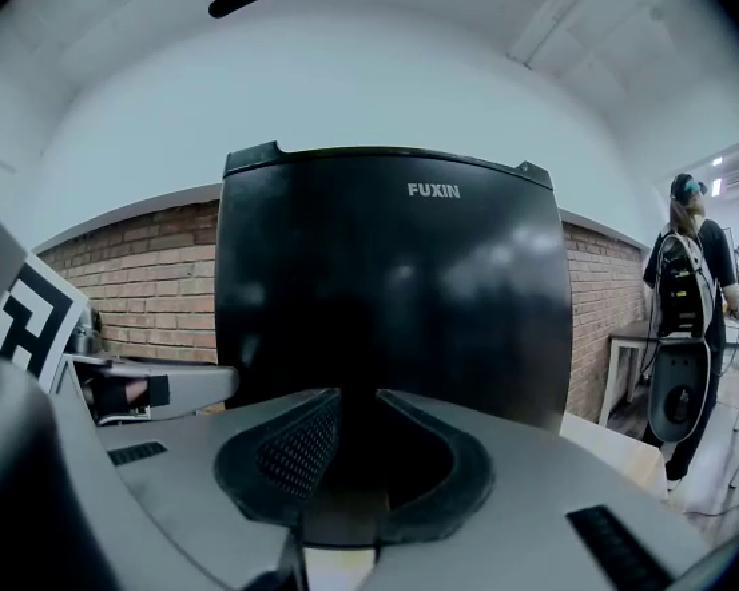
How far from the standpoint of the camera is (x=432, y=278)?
172mm

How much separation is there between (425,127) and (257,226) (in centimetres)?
74.8

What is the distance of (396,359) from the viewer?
0.166 m

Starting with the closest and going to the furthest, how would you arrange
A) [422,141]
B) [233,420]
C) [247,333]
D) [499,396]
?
[233,420]
[247,333]
[499,396]
[422,141]

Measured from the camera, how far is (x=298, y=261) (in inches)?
6.30

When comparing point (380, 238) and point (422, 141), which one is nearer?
point (380, 238)

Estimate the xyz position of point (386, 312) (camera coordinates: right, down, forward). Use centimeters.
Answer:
(1.4, 1.4, 16.7)

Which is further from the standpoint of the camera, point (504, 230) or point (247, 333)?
point (504, 230)

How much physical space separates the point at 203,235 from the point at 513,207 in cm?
84.4

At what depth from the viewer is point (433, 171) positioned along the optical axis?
175 mm

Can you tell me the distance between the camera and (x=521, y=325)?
0.607 feet

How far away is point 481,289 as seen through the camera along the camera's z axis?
0.584 feet

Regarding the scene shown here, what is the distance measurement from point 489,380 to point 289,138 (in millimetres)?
753

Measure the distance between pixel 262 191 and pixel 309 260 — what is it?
3.21 inches

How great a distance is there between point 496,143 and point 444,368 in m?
0.951

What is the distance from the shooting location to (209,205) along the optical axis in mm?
571

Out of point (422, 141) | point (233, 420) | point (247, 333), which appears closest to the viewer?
point (233, 420)

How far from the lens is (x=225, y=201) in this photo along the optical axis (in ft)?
0.517

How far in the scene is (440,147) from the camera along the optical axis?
591 mm

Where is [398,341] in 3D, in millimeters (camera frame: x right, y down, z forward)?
(25, 39, 167)

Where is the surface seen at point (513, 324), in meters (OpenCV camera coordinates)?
(0.147, 0.030, 0.183)

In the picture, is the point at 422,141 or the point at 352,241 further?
the point at 422,141

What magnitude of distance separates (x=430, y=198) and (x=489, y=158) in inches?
29.61
